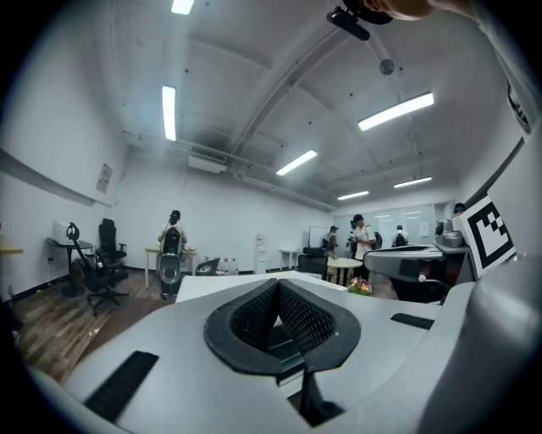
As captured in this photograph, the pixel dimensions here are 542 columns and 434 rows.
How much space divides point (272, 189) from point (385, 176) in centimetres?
428.9

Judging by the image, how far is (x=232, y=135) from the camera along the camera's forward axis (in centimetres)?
267.0

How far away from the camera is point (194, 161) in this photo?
2.724 metres

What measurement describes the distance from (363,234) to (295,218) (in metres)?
2.720

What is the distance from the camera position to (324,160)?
11.946 feet

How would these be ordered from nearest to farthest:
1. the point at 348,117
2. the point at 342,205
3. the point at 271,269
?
the point at 348,117
the point at 271,269
the point at 342,205

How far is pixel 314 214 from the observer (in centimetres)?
537.5

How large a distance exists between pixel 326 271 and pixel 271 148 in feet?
10.654

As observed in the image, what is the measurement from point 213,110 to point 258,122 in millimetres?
943

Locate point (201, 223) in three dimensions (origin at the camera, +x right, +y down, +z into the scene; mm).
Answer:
(-1935, 192, 3104)

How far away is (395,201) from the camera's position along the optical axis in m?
3.813

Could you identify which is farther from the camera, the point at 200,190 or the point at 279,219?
the point at 279,219

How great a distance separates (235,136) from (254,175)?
132.1cm

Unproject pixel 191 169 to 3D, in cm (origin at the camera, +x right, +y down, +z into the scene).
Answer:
(-230.3, -129.2, 305.3)

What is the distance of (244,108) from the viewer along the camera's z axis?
1.961 meters

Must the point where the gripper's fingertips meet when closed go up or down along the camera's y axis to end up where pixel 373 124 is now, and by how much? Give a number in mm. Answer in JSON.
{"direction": "up", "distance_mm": 1414}

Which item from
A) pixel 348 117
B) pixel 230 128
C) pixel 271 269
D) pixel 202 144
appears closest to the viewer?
pixel 348 117

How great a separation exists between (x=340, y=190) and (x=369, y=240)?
3802 millimetres

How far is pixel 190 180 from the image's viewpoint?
3.032 m

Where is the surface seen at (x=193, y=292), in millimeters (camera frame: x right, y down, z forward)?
(-186, 174, 237)

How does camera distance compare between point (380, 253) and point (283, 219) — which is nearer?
point (380, 253)

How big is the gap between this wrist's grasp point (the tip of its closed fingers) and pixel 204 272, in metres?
2.807

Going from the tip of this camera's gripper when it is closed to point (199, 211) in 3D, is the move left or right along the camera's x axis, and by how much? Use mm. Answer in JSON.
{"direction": "left", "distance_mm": 2016}

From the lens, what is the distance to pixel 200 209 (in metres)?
3.113

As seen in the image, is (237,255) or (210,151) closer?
(210,151)

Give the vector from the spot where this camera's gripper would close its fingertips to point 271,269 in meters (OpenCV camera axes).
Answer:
(-0.147, 1.719, 3.918)

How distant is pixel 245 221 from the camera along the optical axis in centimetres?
376.2
